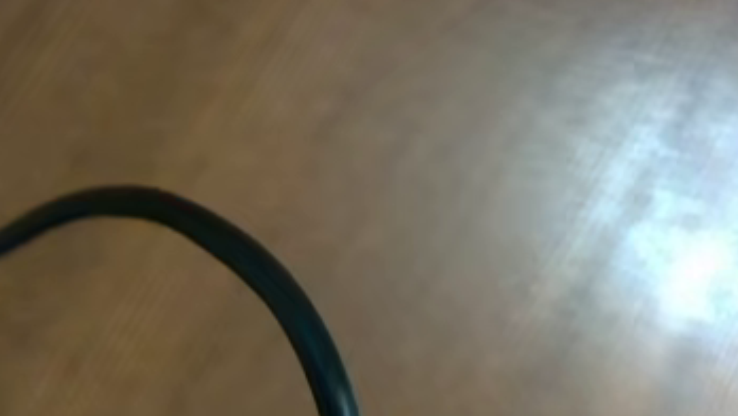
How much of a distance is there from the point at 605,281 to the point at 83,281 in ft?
0.527

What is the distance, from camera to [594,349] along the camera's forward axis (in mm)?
222

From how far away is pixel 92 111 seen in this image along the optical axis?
195mm

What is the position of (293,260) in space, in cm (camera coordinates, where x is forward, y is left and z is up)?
(20.5, 2.2, -1.6)

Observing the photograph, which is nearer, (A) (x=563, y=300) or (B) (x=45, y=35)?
(B) (x=45, y=35)

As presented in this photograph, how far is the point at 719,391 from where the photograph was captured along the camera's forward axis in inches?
9.07

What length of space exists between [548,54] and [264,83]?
0.090m

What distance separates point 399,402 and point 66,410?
9.8 cm

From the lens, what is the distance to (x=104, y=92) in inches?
7.72

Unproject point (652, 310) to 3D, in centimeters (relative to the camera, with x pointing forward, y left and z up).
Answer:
(22.6, -9.3, -3.4)

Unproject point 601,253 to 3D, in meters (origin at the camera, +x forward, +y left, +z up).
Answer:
(0.223, -0.075, -0.015)

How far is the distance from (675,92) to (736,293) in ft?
0.233

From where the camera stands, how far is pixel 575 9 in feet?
0.732

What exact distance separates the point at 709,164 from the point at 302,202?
0.136 m

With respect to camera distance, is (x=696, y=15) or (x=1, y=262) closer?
(x=1, y=262)

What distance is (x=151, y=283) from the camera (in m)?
0.197

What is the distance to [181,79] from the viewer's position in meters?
0.200

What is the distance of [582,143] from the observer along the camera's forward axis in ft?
0.730

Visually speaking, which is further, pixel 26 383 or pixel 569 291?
pixel 569 291

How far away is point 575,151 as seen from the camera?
222 millimetres

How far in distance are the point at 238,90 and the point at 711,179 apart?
0.514ft
